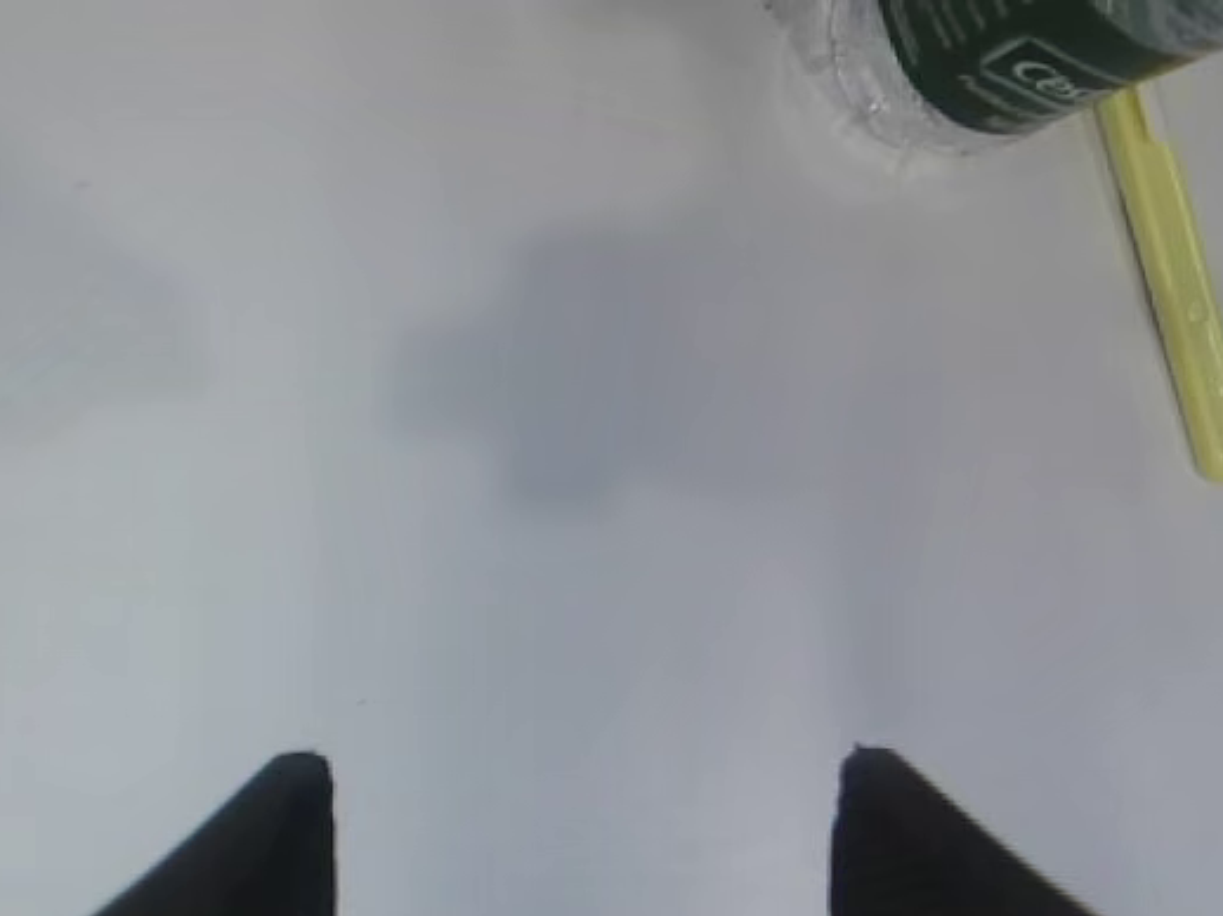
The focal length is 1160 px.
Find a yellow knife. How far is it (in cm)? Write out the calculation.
Location: (1176, 284)
Edge pixels: (1149, 293), (1210, 276)
Size in the image = √((1210 - 1149)² + (293 - 276)²) = 63 px
Actual size ≈ 1.5 cm
Depth = focal length × actual size / size in the image = 1160 × 1.5 / 63 = 27.6 cm
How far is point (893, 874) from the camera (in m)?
0.100
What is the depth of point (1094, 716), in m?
0.299
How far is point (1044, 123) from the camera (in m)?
0.248
